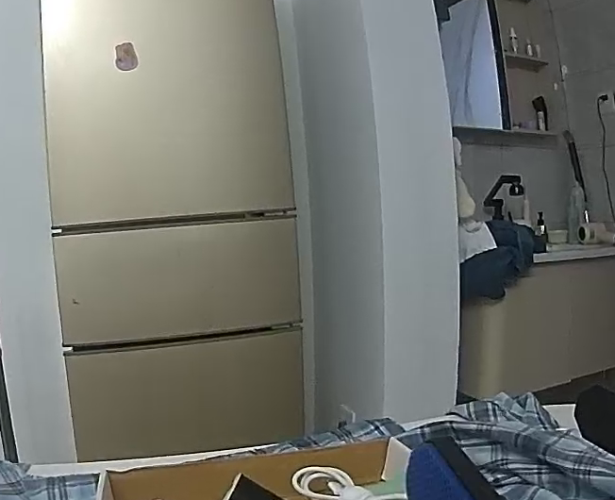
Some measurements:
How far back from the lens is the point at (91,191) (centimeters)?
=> 109.7 centimeters from the camera.
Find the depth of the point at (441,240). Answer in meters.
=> 1.498 meters from the camera.
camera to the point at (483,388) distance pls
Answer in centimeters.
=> Roughly 161.2 centimeters from the viewpoint.
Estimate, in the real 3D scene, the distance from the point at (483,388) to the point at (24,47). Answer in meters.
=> That's roughly 1.664 meters.
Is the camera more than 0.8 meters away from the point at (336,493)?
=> no
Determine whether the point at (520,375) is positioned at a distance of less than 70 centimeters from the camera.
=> no
